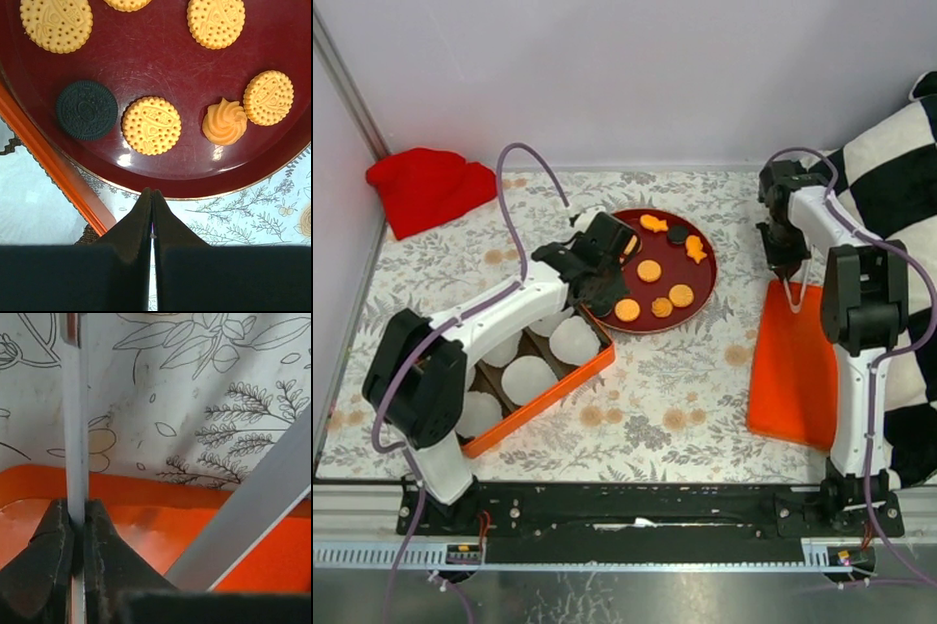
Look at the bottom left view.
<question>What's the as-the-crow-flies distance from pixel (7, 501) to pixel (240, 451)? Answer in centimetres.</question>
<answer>About 9.0 cm, straight-line.</answer>
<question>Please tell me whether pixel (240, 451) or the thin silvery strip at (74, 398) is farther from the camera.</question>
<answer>Pixel (240, 451) is further away.</answer>
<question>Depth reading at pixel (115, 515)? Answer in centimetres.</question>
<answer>I'd say 16.9 cm.</answer>
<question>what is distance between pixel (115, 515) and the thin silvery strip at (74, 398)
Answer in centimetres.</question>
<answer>Around 6.9 cm, point to point.</answer>
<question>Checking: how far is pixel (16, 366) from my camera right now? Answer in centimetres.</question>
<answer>Somewhere near 12.7 cm.</answer>
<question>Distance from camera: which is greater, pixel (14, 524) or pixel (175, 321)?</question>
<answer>It would be pixel (14, 524).</answer>
